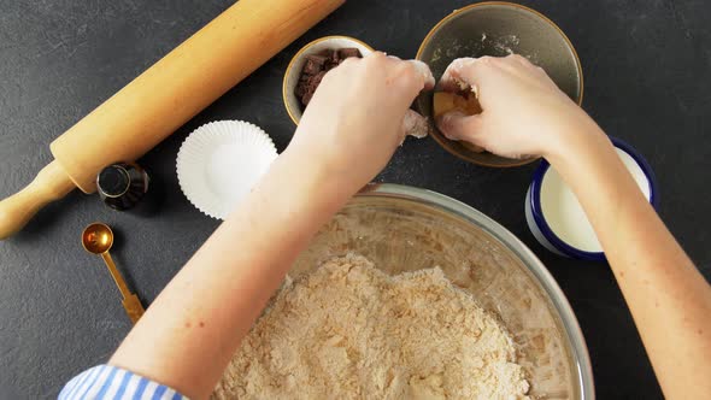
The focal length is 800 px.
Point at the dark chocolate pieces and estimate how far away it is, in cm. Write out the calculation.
Pixel: (319, 70)
Edge pixels: (295, 94), (357, 48)
Size in the image = √((357 - 295)² + (94 - 48)²) = 77 px
Real size ≈ 5.5 cm
Distance = focal length × real size / size in the image = 800 × 5.5 / 77 = 57.1 cm
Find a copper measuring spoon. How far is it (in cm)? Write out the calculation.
Pixel: (101, 247)
Edge pixels: (90, 224), (137, 321)
Size in the image = √((137 - 90)² + (321 - 224)²) = 108 px
Real size ≈ 8.0 cm
Distance = focal length × real size / size in the image = 800 × 8.0 / 108 = 59.3 cm
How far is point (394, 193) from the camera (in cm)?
50.4
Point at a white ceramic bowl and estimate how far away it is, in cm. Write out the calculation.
Pixel: (300, 63)
Edge pixels: (283, 98), (344, 36)
Size in the image = √((344 - 283)² + (98 - 36)²) = 87 px
Real size ≈ 6.2 cm
Distance = focal length × real size / size in the image = 800 × 6.2 / 87 = 57.0 cm
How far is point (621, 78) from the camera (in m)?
0.605
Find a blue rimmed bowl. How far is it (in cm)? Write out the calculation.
Pixel: (544, 223)
Edge pixels: (532, 233), (650, 166)
Size in the image = √((650 - 532)² + (233 - 166)²) = 136 px
Real size ≈ 9.3 cm
Distance = focal length × real size / size in the image = 800 × 9.3 / 136 = 54.7 cm
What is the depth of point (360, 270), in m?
0.541
